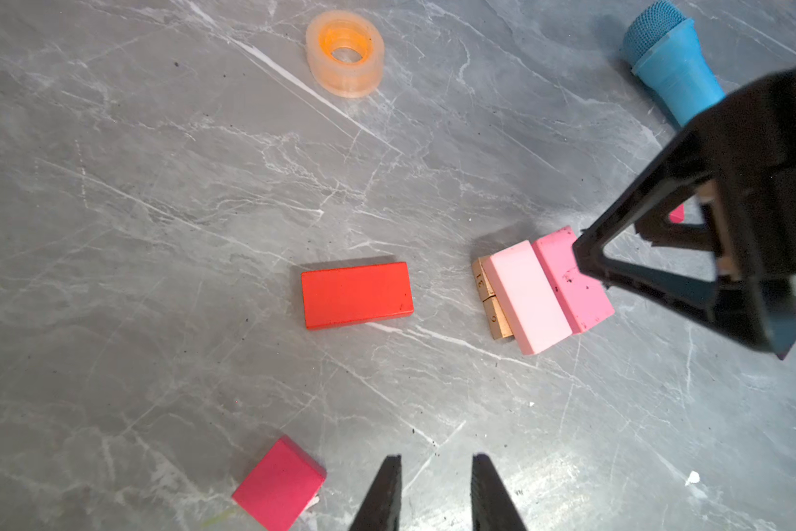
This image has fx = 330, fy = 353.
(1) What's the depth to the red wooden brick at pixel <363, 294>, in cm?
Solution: 18.8 centimetres
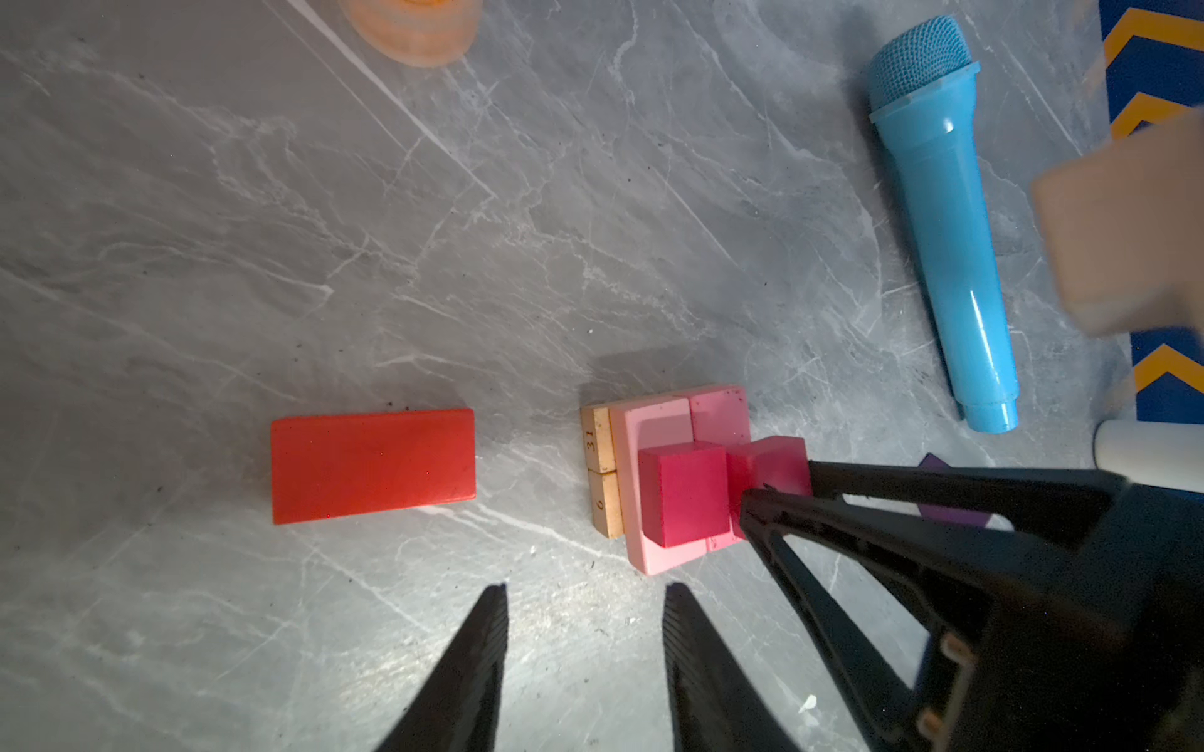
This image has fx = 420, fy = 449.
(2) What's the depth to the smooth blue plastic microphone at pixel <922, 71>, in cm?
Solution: 22.6 centimetres
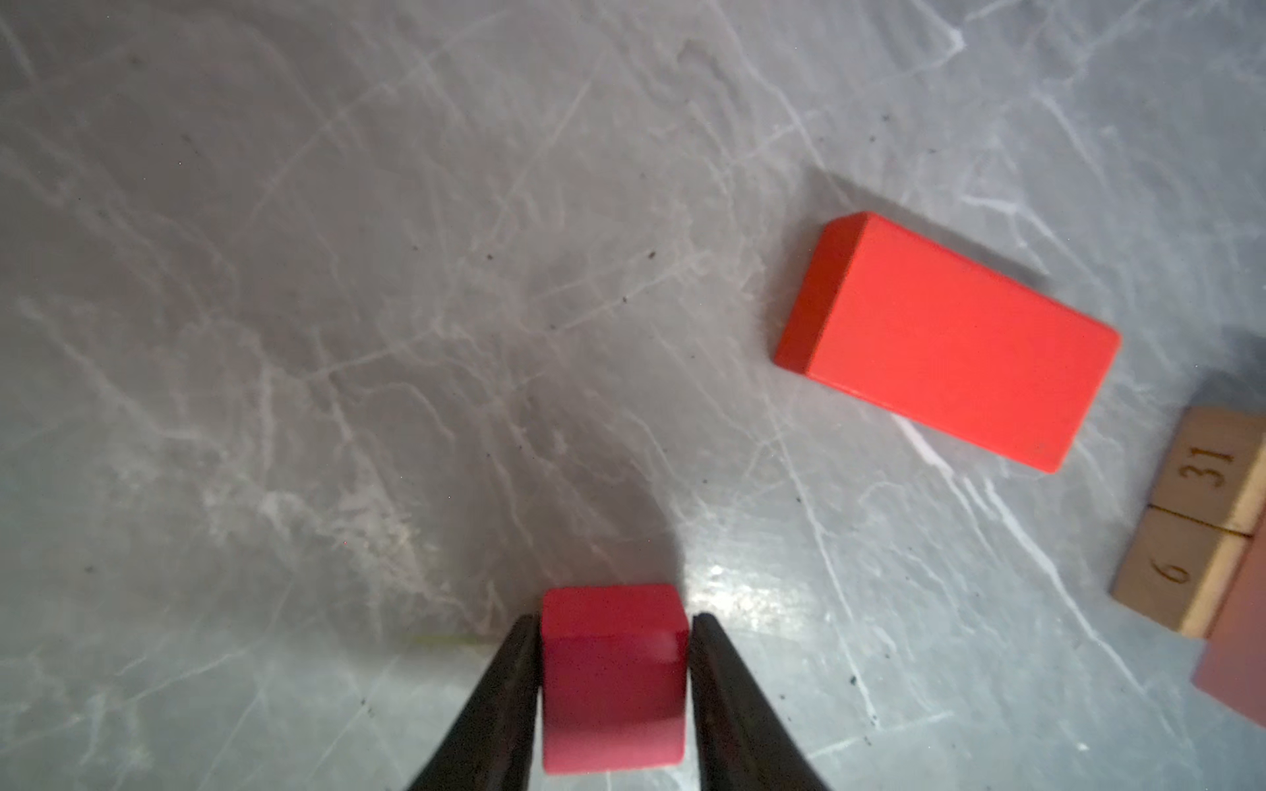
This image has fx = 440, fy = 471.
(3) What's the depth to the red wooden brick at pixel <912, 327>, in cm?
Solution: 8.3 centimetres
